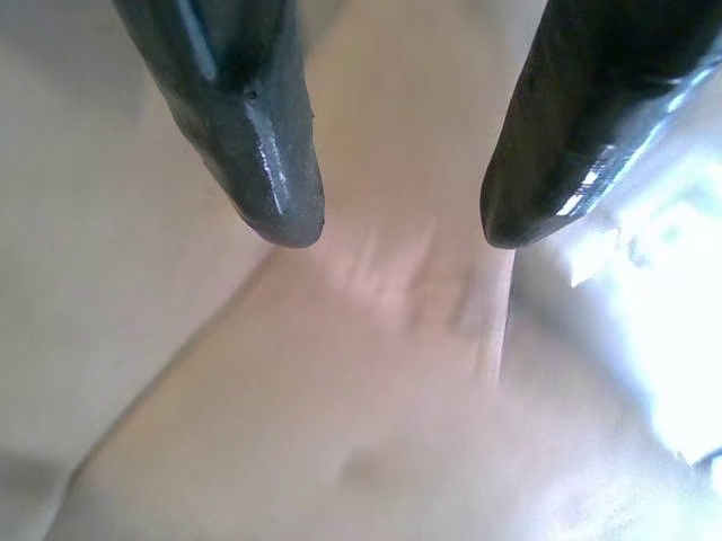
**Question:** What's the depth to the point at column 516, row 209?
**Answer:** Roughly 8.5 cm

**Question:** What's the depth to the point at column 281, row 197?
**Answer:** Roughly 7.3 cm

**Question:** Could you work out the distance between the point at column 193, row 334 and the point at column 527, row 225?
**Answer:** Roughly 48.9 cm

**Question:** Along the viewing direction, how far away is the point at column 284, row 213?
**Answer:** Roughly 7.8 cm

**Question:** How far back from the lens is the point at column 193, row 334?
**Answer:** Roughly 51.5 cm

